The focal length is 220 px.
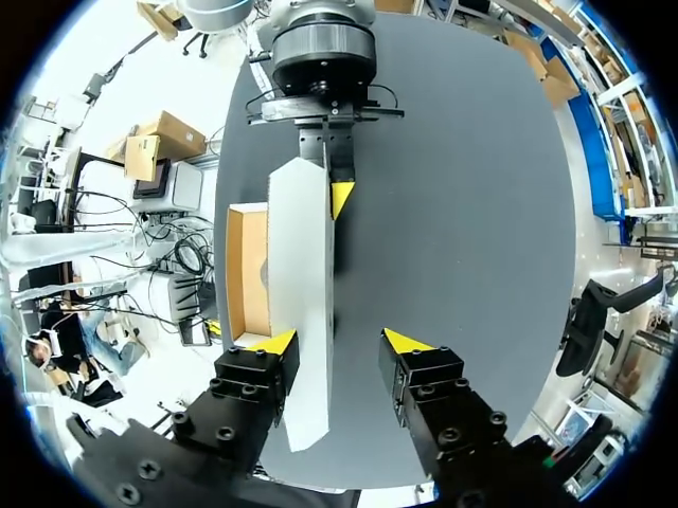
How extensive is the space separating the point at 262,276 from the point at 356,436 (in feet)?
1.135

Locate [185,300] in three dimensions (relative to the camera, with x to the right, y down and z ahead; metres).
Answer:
(-0.791, 0.232, 0.917)

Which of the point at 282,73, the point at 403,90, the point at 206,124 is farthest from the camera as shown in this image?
the point at 206,124

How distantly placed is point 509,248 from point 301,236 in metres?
0.331

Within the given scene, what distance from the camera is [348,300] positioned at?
1.000ft

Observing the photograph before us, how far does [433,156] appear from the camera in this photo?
0.942ft

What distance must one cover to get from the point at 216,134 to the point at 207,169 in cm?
26.7

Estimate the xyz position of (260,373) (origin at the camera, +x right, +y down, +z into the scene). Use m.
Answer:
(-0.031, 0.045, 0.073)

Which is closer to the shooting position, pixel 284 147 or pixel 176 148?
pixel 284 147

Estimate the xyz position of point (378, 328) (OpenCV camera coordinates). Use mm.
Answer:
(53, 106, 305)

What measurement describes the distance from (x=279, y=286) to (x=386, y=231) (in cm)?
19.8

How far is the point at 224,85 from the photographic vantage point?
1.043m

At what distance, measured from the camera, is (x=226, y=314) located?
317mm

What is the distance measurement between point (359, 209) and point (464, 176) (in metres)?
0.172

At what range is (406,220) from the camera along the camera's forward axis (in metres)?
0.295

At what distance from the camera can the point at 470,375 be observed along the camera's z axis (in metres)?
0.301

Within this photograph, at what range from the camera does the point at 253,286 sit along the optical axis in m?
0.311

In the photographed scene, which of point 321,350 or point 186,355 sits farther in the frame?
point 186,355

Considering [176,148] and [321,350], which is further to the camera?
[176,148]

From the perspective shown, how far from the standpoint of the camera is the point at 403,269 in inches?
11.76

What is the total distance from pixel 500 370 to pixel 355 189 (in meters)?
0.416

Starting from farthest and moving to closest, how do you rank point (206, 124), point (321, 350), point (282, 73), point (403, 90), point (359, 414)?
point (206, 124) → point (359, 414) → point (403, 90) → point (321, 350) → point (282, 73)

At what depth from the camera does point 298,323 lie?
0.140 metres
